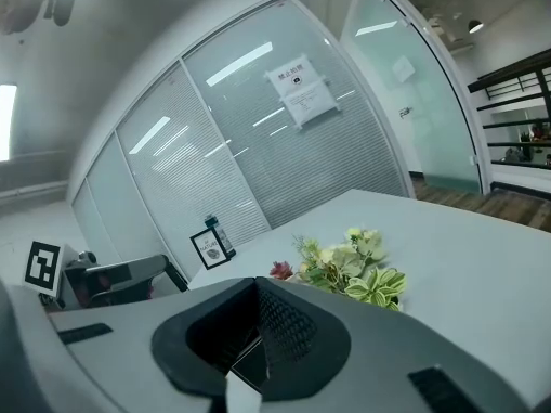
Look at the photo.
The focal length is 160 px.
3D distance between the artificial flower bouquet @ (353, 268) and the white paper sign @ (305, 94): 45.2 inches
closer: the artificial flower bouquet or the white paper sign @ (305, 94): the artificial flower bouquet
